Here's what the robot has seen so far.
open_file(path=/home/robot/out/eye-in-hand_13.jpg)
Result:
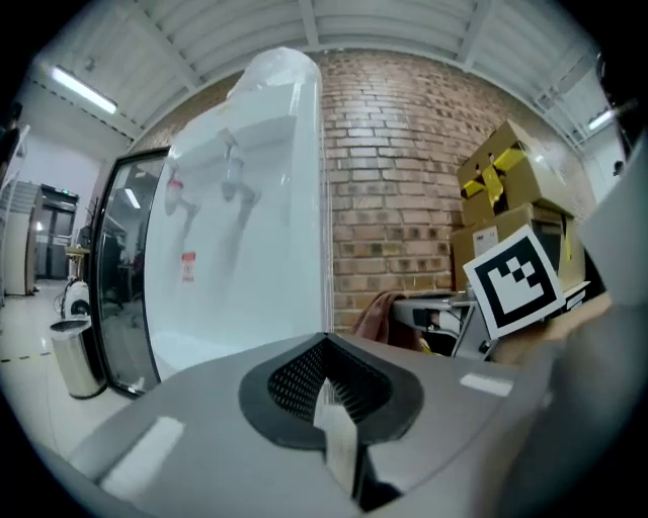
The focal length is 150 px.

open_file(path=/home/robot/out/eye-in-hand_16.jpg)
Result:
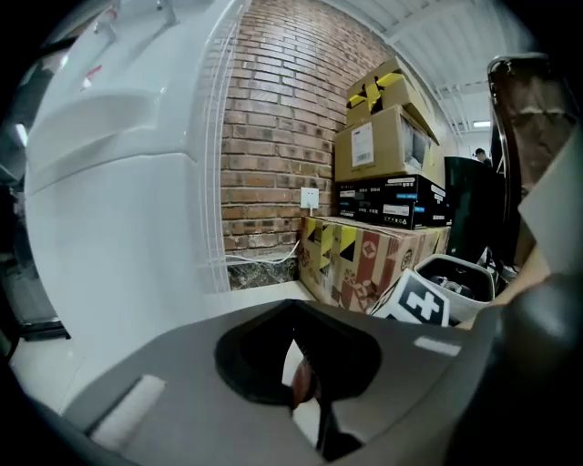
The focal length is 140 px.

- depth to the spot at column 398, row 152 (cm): 30.1
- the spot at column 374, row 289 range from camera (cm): 25.2
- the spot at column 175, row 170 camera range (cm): 8.7
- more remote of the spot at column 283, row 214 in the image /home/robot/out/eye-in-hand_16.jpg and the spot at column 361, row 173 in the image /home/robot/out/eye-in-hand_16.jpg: spot at column 283, row 214 in the image /home/robot/out/eye-in-hand_16.jpg
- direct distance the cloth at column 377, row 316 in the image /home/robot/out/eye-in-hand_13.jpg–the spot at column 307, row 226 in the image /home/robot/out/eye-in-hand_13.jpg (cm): 13.9
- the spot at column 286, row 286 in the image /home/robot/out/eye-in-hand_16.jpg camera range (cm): 57.8
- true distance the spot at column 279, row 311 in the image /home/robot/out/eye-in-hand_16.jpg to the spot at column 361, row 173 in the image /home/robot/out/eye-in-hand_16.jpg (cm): 52.3
